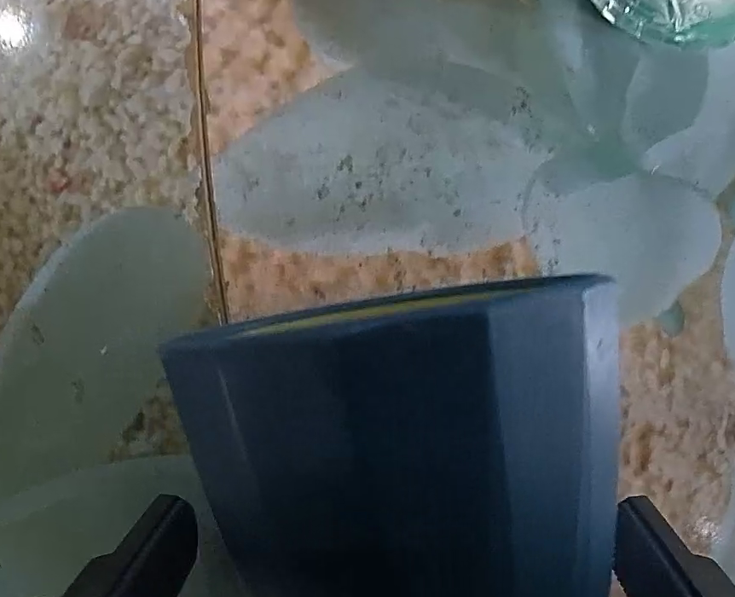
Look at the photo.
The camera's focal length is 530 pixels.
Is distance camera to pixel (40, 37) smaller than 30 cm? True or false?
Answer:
True
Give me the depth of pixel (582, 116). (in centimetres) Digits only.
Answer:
14.2
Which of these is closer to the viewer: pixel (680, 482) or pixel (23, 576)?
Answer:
pixel (23, 576)
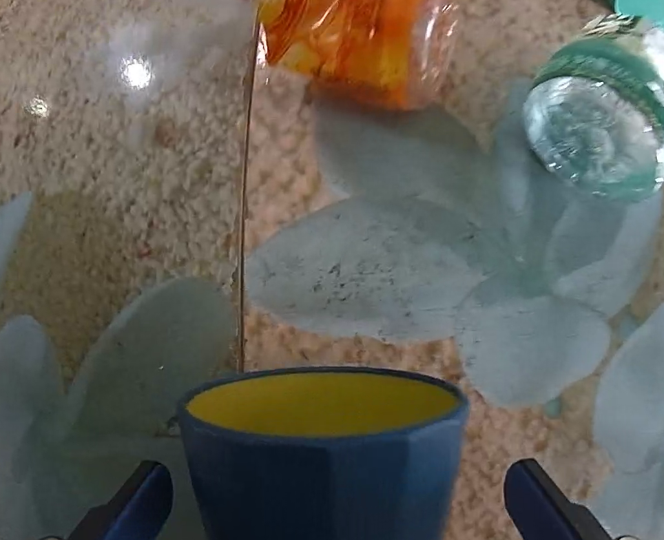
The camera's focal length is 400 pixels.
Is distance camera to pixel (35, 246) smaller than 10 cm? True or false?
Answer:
False
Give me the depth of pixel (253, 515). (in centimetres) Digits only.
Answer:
6.5
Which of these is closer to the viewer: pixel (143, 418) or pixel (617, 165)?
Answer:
pixel (617, 165)
